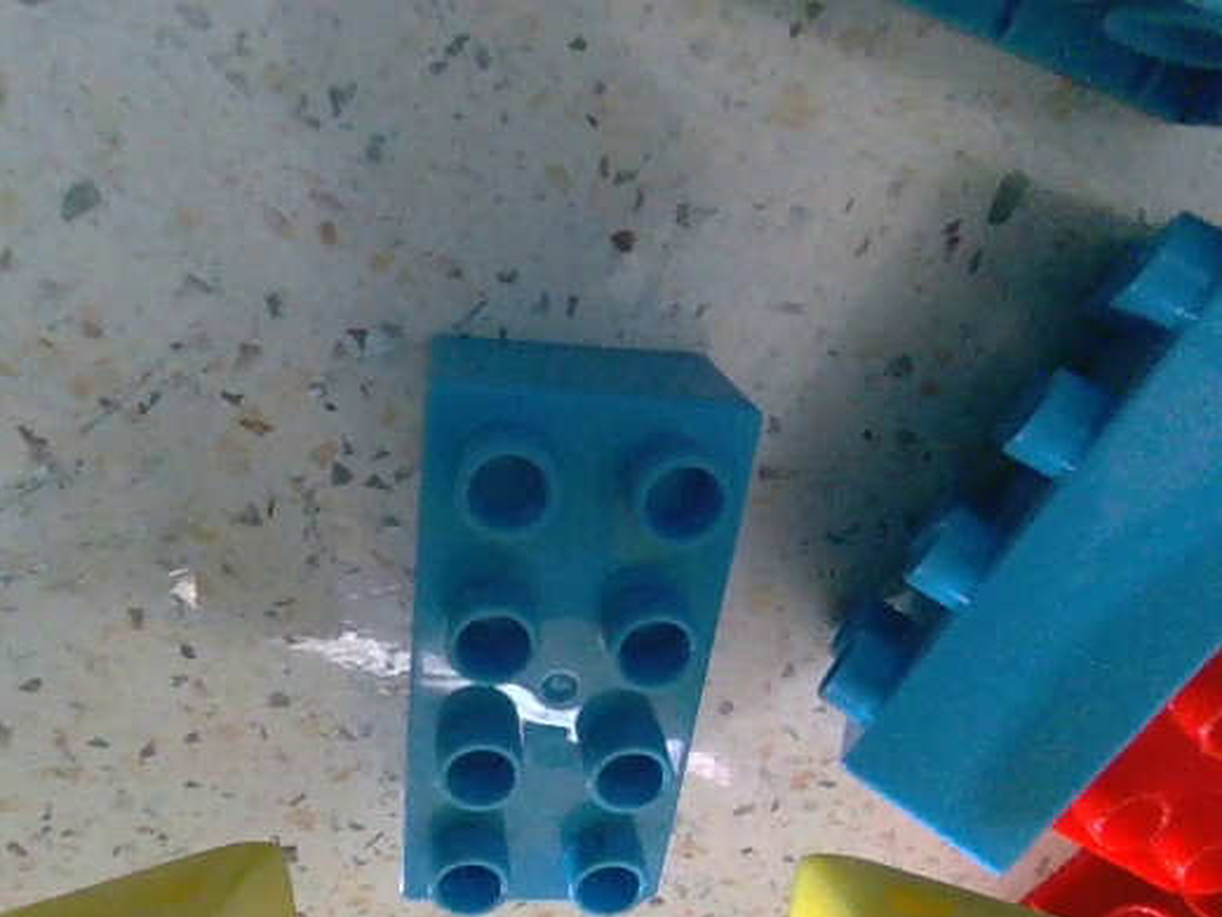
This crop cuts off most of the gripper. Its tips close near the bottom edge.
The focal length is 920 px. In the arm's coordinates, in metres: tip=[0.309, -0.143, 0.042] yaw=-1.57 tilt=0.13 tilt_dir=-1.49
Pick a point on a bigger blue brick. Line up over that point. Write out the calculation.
Bigger blue brick: at (1112, 638)
Where the gripper would land: (525, 819)
Error right in the image ≈ 0.052 m
Error up in the image ≈ 0.029 m
Image right, in the arm's axes = (cos(yaw), sin(yaw)) = (cos(-1.57), sin(-1.57)) = (0.001, -1.000)
Image up, in the arm's axes = (-sin(yaw), cos(yaw)) = (1.000, 0.001)
Move = error right · image right + error up · image up = 0.052 · (0.001, -1.000) + 0.029 · (1.000, 0.001) = (0.029, -0.052) m
New position = tip + move = (0.309, -0.143) + (0.029, -0.052) = (0.338, -0.195) m
Length of the move = √(0.029² + (-0.052)²) = 0.060 m
Lined up to begin with (within 0.02 m)? 0.060 ≥ 0.02, so no
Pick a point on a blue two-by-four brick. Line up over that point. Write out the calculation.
Blue two-by-four brick: at (565, 617)
Where the gripper would land: (525, 819)
Error right in the image ≈ 0.004 m
Error up in the image ≈ 0.026 m
Image right, in the arm's axes = (cos(yaw), sin(yaw)) = (cos(-1.57), sin(-1.57)) = (0.001, -1.000)
Image up, in the arm's axes = (-sin(yaw), cos(yaw)) = (1.000, 0.001)
Move = error right · image right + error up · image up = 0.004 · (0.001, -1.000) + 0.026 · (1.000, 0.001) = (0.026, -0.004) m
New position = tip + move = (0.309, -0.143) + (0.026, -0.004) = (0.335, -0.147) m
Length of the move = √(0.026² + (-0.004)²) = 0.026 m
Lined up to begin with (within 0.02 m)? 0.026 ≥ 0.02, so no
